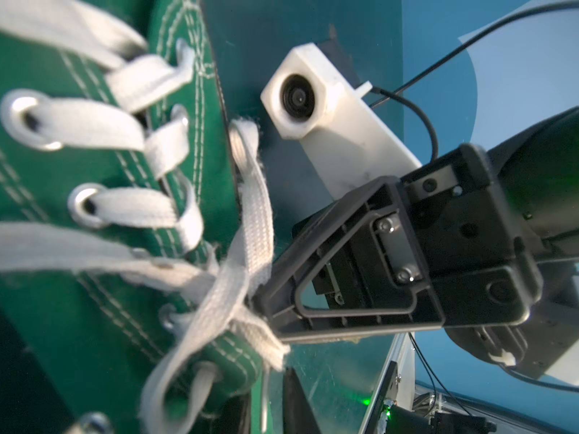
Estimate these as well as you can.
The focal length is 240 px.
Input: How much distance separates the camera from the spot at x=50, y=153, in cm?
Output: 4.3 cm.
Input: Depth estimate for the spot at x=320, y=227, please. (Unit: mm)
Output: 101 mm.
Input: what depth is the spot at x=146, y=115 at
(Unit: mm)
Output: 59 mm.
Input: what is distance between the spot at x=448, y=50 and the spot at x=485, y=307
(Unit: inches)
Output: 18.3 in.
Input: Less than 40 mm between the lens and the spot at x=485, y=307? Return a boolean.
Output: False
